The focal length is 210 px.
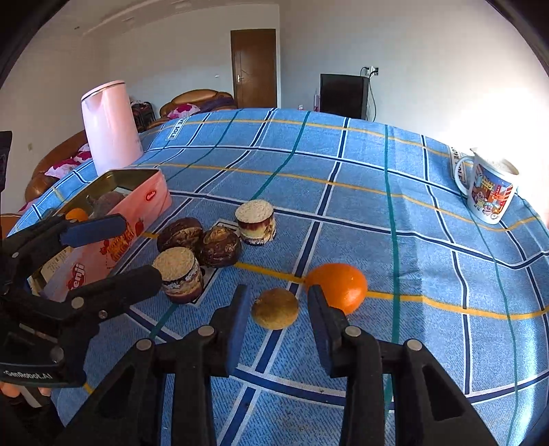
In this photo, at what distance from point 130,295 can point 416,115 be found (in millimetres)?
1483

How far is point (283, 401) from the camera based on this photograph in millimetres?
92

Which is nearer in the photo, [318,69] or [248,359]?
[248,359]

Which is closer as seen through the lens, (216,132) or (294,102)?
(216,132)

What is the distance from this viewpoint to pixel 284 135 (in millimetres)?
353

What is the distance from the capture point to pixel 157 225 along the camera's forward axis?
20.9cm

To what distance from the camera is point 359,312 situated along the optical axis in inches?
5.17

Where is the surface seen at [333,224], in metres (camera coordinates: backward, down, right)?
(-0.202, -0.012, 0.055)

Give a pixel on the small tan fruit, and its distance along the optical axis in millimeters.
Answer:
[275,308], 118 millimeters

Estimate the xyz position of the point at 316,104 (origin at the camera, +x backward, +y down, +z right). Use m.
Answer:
(-2.008, -1.487, 0.447)

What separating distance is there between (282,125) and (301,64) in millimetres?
3045

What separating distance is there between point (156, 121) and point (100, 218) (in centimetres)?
387.3

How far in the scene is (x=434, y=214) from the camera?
0.705 feet

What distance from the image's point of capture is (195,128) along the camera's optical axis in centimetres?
41.3

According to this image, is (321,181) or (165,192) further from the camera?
(321,181)

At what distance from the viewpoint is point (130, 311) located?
13.0cm

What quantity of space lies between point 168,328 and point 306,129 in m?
0.370

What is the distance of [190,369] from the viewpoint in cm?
5.7

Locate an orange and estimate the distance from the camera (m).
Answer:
(338, 286), 0.120 m

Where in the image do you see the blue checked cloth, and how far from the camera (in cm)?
[377, 212], 21.5 cm
